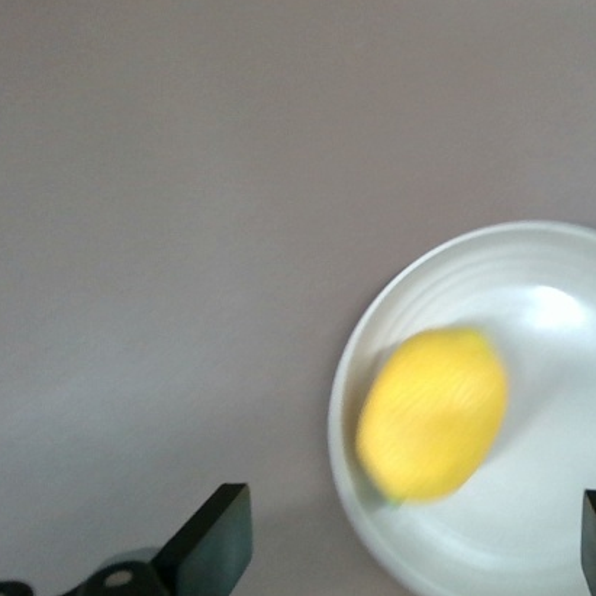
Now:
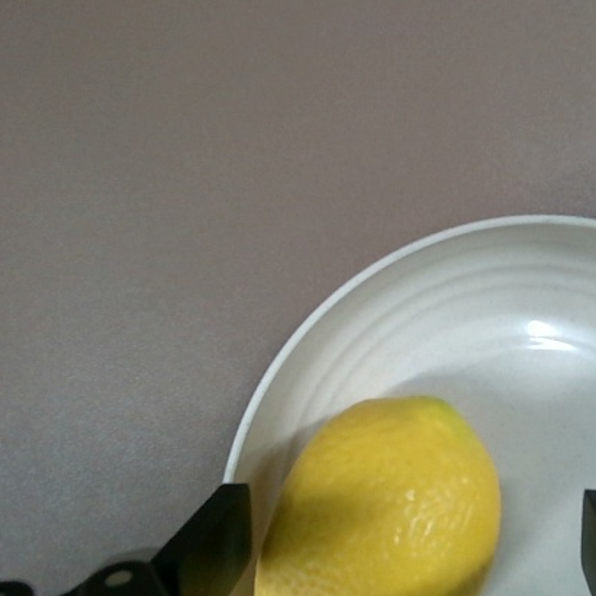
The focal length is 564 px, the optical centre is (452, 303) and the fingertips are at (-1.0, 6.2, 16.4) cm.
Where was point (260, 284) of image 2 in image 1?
[358, 254]
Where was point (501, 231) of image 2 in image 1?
[519, 232]
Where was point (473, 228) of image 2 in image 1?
[500, 229]
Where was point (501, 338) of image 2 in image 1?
[515, 299]
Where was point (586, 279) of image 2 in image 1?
[574, 266]
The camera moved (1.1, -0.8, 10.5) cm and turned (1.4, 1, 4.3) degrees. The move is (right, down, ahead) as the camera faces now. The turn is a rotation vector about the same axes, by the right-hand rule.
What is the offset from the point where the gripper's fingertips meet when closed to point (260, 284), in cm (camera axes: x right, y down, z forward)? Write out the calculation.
In image 1: (358, 254)
Lens distortion: small
Without the rotation = (358, 254) rotated by (-1.4, -1, -4.3) degrees = (345, 275)
Shift in x = 345 - 260 = 85 px
Pixels from centre = 345 - 452 = -107 px
Depth = (focal length * move right - pixels from centre * move ahead) / shift = (564 * 1.1 - (-107) * 10.5) / 85 = (620.4 - (-1123.5)) / 85 = 1743.9 / 85 = 20.5 cm
Right of the camera = (x - centre x) * depth / focal length = (260 - 452) * 20.5 / 564 = -7.0 cm
Down from the camera = (y - centre y) * depth / focal length = (284 - 303) * 20.5 / 564 = -0.7 cm
Offset = (right, down, depth) - fingertips = (-7.0, -0.7, 20.5) - (-1.0, 6.2, 16.4) = (-6.0, -6.9, 4.1) cm
If I closed now, would that point be between the fingertips? no
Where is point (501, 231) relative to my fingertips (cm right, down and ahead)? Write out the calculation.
In image 1: (519, 232)
Lens distortion: small, but the point shifts too little to triangulate reliably
Estimated depth ~ 18.0 cm
Right of the camera = (x - centre x) * depth / focal length = (501 - 452) * 18.0 / 564 = 1.6 cm
Down from the camera = (y - centre y) * depth / focal length = (231 - 303) * 18.0 / 564 = -2.3 cm
Offset = (right, down, depth) - fingertips = (1.6, -2.3, 18.0) - (-1.0, 6.2, 16.4) = (2.6, -8.5, 1.6) cm
If I closed now, would that point be between the fingertips? no
